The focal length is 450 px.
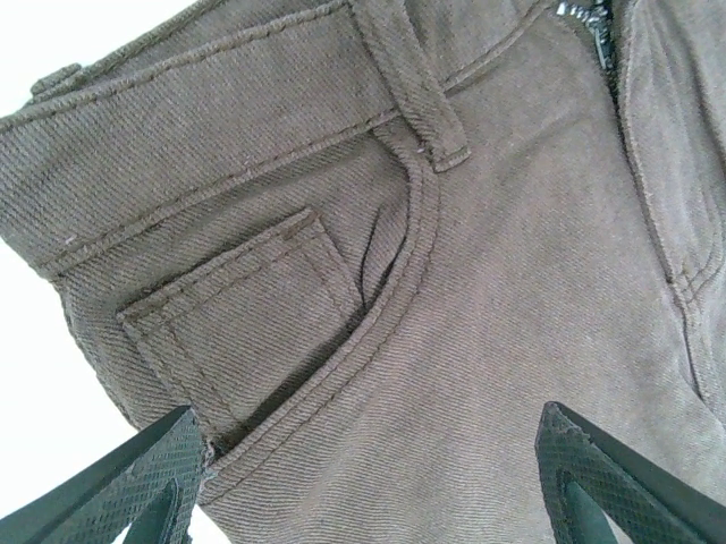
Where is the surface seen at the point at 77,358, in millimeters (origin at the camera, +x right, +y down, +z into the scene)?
(-80, 23, 123)

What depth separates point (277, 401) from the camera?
0.426 feet

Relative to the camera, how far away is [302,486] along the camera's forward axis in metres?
0.139

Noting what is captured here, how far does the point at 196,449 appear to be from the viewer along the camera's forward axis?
0.093m

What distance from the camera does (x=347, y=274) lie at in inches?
5.12

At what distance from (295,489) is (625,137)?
173mm

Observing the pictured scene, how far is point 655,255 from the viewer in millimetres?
186

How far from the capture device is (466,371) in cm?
16.6

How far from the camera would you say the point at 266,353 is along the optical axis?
12.5cm

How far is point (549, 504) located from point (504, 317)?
8.6cm

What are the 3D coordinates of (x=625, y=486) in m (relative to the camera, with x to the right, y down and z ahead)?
(0.038, 0.030, 0.063)

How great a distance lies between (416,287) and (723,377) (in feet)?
0.587

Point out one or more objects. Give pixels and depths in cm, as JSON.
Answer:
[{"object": "waistband", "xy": [193, 113], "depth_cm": 10.9}]

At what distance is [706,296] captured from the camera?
201 millimetres

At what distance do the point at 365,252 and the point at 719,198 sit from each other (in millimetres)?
168

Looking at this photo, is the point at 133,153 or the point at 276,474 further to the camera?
the point at 276,474

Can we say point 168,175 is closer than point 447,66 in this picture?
Yes

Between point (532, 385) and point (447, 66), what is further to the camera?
point (532, 385)
